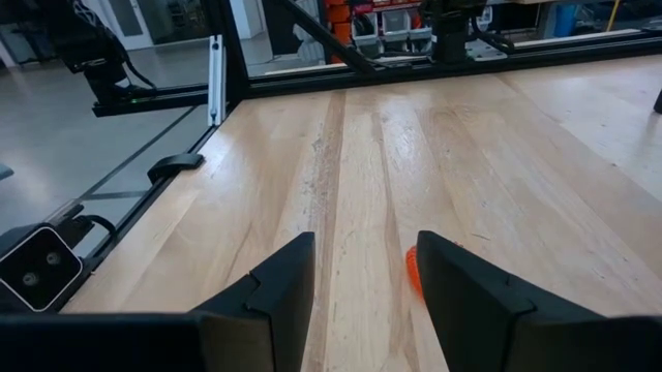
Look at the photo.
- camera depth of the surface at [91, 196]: 188.1 cm
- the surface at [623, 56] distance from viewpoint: 50.9 cm
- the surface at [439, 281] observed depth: 8.8 cm
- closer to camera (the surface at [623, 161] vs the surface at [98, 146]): the surface at [623, 161]
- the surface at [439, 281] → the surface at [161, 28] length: 602.7 cm
